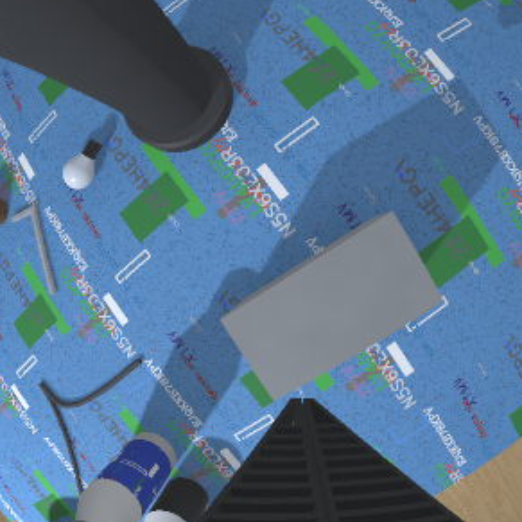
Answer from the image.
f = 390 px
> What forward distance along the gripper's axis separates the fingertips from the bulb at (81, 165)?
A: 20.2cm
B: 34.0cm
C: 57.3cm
A: 20.2cm
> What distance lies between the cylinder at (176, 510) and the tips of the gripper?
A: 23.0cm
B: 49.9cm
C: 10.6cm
A: 23.0cm
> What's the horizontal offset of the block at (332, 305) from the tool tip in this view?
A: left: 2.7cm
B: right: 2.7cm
B: right: 2.7cm
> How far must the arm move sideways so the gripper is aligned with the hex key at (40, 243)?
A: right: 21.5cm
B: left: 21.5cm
B: left: 21.5cm
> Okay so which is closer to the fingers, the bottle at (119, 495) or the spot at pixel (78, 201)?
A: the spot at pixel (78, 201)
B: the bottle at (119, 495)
B: the bottle at (119, 495)
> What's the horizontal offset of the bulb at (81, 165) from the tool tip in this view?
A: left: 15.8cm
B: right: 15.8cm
A: left: 15.8cm
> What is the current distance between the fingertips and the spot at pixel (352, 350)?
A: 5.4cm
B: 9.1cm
B: 9.1cm
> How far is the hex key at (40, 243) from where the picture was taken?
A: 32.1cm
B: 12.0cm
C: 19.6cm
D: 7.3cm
A: 32.1cm
